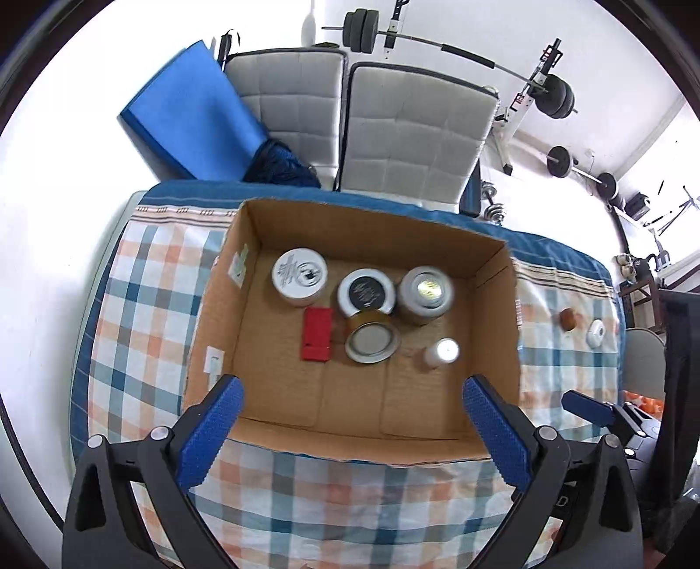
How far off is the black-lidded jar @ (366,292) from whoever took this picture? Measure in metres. 0.348 m
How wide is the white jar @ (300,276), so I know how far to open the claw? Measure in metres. 0.071 m
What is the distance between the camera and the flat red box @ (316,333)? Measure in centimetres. 33.9 cm
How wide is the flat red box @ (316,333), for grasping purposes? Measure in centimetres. 3.8 cm
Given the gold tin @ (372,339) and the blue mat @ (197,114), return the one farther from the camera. the blue mat
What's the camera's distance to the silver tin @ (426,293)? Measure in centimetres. 31.9 cm
